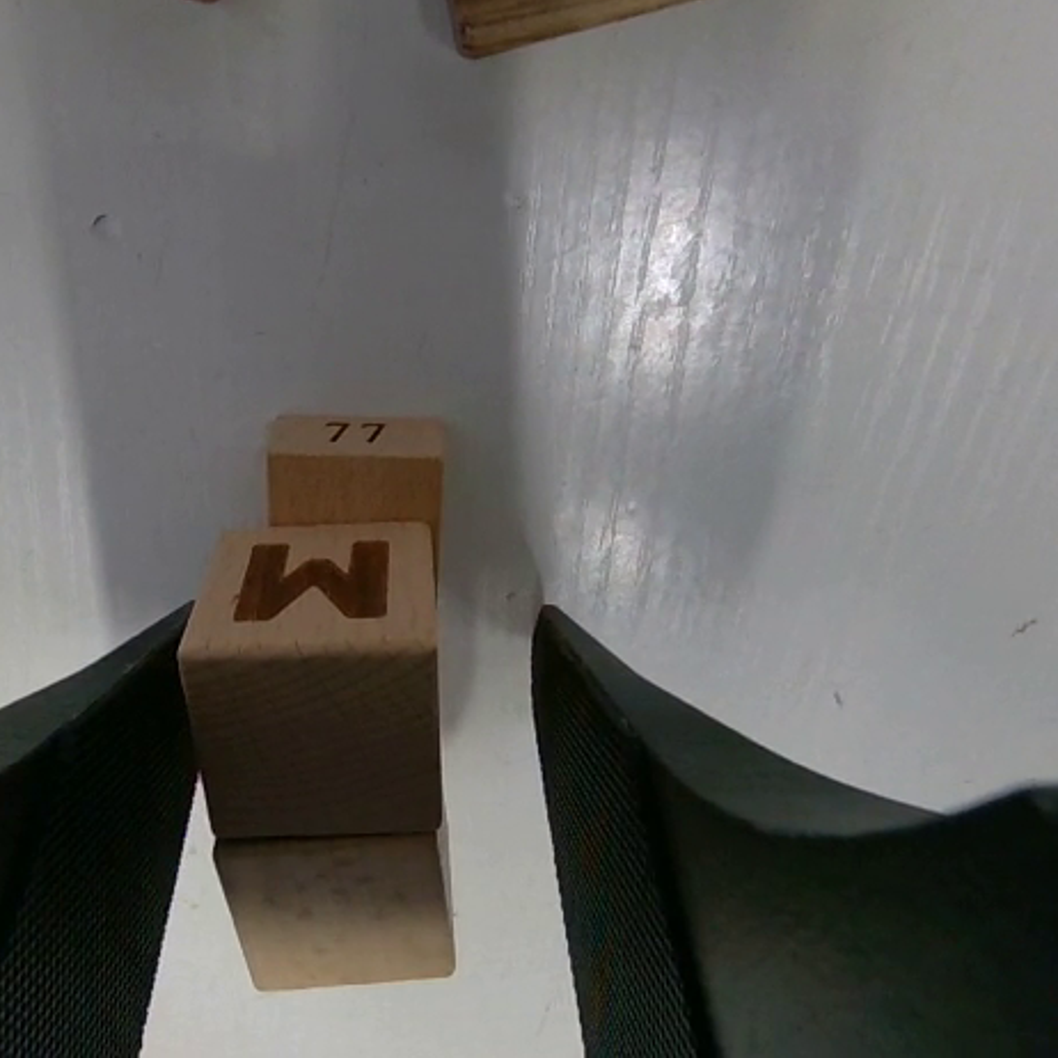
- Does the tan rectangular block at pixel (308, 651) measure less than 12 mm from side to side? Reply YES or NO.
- NO
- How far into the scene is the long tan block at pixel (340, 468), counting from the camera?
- It's roughly 124 mm from the lens.
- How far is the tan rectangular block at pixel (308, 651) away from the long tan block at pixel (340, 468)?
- Somewhere around 30 mm.
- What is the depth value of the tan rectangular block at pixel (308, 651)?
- Looks like 103 mm.
